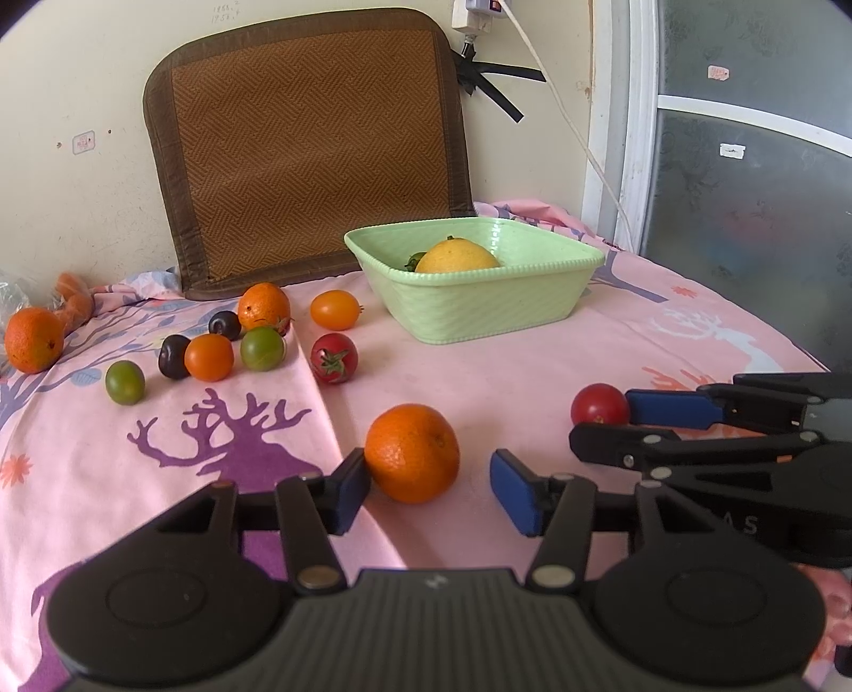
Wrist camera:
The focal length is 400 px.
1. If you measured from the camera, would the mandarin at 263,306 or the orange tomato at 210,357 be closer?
The orange tomato.
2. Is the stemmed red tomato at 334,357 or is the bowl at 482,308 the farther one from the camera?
The bowl.
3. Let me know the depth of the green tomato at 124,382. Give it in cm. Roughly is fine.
Around 19 cm.
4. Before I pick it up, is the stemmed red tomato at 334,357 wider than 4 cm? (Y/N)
N.
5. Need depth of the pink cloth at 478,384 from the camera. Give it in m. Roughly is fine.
Around 0.22 m.
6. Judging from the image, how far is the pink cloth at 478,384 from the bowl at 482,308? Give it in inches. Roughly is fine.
Around 2 in.
